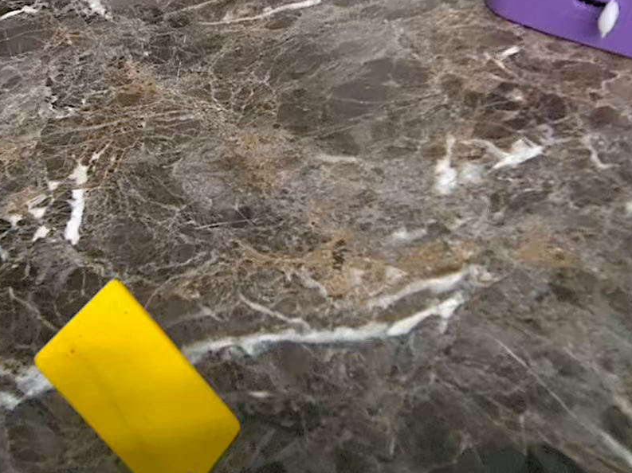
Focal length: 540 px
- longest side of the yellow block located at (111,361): 57 mm
